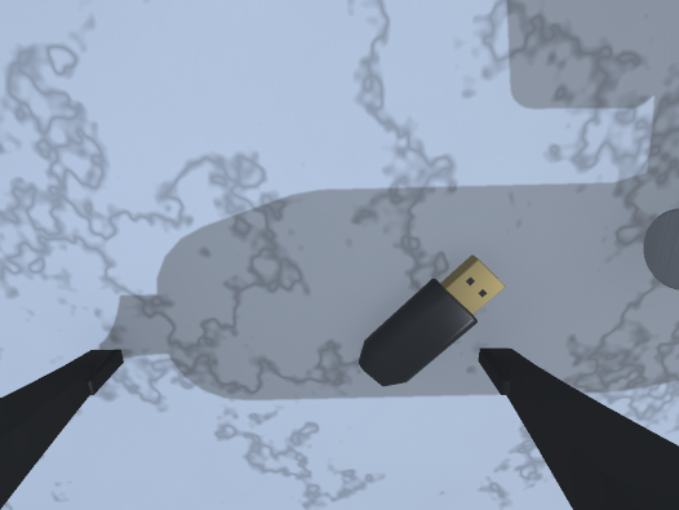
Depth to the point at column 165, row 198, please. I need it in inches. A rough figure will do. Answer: 4 inches
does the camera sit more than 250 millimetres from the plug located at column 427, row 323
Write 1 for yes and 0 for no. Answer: 0
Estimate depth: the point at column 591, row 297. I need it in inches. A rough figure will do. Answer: 4 inches
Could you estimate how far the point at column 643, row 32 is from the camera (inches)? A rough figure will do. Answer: 4 inches
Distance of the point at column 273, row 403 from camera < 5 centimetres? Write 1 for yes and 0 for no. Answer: 0
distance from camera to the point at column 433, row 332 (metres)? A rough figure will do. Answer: 0.10 metres
